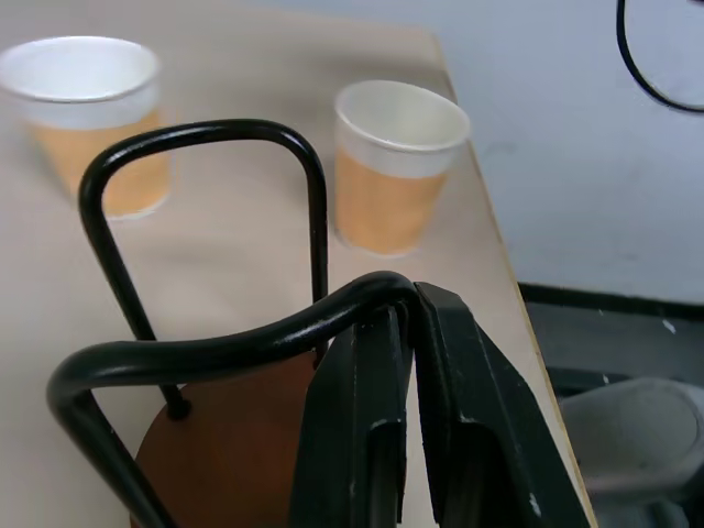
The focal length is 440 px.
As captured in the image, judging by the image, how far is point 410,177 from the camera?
23.0 cm

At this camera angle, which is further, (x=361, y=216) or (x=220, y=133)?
(x=361, y=216)

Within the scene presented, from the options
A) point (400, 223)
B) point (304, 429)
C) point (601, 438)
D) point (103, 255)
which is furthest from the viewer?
point (601, 438)

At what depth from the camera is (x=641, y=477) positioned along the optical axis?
319 millimetres

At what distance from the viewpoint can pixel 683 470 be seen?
1.012ft

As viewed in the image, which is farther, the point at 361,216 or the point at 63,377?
the point at 361,216

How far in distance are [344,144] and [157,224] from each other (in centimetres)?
12.2

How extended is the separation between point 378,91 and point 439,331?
201mm

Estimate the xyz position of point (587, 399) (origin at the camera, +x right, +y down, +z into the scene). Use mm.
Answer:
(214, 122, 389)

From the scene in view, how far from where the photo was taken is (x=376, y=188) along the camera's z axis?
237 mm

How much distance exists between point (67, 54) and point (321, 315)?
25.1 cm

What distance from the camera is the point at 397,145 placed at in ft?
0.71

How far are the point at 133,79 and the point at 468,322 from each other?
246 millimetres

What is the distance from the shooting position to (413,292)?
8.4 centimetres

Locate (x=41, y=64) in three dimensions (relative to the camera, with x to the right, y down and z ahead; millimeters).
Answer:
(-161, -104, 222)

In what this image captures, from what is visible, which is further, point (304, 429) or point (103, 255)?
point (103, 255)

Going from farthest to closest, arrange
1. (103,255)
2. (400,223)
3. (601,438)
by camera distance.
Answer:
1. (601,438)
2. (400,223)
3. (103,255)

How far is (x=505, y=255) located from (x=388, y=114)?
119mm

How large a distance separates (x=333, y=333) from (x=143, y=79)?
22.9 cm

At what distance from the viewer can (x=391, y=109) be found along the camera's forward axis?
0.25 meters

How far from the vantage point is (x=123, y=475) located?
0.09m

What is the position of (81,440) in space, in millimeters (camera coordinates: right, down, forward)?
(-48, 31, 75)

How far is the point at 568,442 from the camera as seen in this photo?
0.20 meters
